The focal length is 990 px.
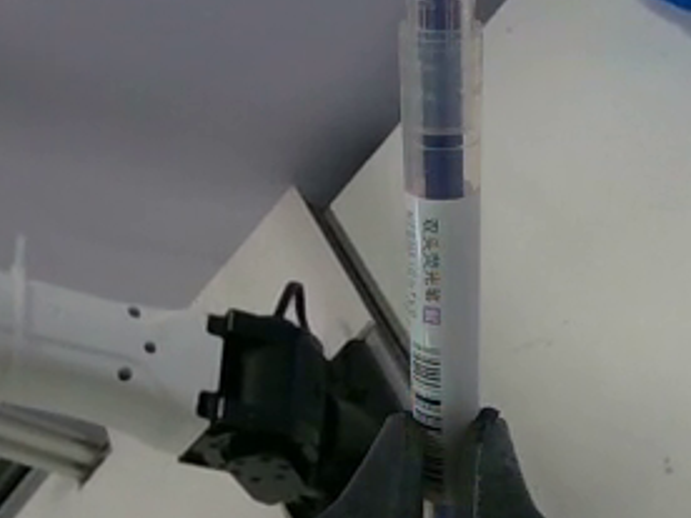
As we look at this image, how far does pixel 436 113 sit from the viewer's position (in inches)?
4.91

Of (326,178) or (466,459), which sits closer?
(466,459)

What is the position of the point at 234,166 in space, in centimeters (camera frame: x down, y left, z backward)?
(-7.3, 8.7, -81.4)

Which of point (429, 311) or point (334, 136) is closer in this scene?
point (429, 311)

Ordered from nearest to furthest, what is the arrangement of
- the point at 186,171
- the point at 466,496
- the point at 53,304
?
the point at 466,496 → the point at 53,304 → the point at 186,171

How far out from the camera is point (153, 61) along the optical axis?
74.9 centimetres

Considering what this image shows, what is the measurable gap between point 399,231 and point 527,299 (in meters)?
0.15

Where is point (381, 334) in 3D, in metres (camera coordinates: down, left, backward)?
(0.052, -0.026, -0.675)

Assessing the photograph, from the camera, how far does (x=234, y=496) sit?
2.370 ft

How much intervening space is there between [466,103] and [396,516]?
54mm

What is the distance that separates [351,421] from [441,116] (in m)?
0.46

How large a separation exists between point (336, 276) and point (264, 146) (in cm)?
13.8

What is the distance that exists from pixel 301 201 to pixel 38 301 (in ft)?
1.16

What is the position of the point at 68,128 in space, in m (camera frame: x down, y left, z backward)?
(-0.094, 0.199, -0.759)

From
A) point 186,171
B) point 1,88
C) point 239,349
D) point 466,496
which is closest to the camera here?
point 466,496

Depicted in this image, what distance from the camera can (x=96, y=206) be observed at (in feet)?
2.62

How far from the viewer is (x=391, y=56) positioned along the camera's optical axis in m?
0.80

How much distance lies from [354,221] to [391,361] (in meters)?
0.15

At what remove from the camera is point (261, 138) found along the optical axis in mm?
808

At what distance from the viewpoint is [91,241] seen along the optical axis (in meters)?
0.81

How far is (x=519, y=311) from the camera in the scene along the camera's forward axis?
597 millimetres

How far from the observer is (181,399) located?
0.50 metres
